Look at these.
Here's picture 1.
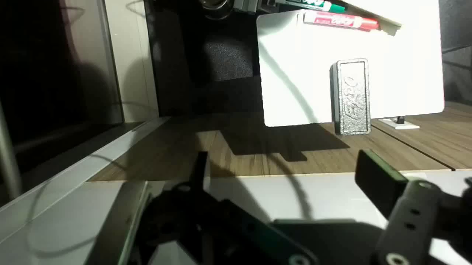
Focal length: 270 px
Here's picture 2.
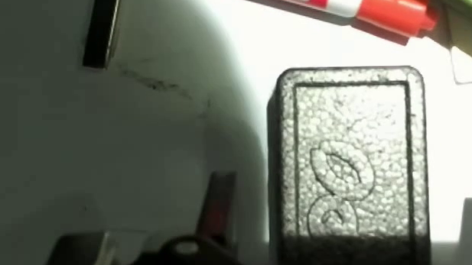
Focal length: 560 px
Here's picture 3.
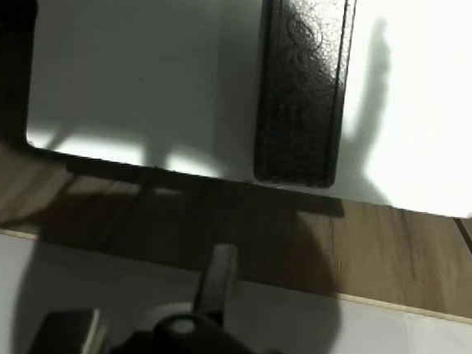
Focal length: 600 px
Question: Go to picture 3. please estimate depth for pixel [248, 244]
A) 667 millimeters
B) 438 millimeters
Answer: A)

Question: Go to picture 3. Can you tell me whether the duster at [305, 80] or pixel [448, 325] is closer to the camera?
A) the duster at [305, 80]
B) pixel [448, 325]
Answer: A)

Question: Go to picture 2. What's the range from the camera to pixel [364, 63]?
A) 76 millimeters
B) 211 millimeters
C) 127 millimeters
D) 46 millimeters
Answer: B)

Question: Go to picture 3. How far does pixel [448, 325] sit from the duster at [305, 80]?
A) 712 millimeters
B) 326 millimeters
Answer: B)

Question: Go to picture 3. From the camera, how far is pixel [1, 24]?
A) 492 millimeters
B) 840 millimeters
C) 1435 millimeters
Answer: C)

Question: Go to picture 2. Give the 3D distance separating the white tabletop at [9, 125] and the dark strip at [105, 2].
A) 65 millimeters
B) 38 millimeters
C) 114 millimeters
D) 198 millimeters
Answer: A)

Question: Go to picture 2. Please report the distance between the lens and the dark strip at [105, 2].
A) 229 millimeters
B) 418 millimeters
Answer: A)

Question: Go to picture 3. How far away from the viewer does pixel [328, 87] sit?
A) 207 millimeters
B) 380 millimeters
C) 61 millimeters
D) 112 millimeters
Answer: B)

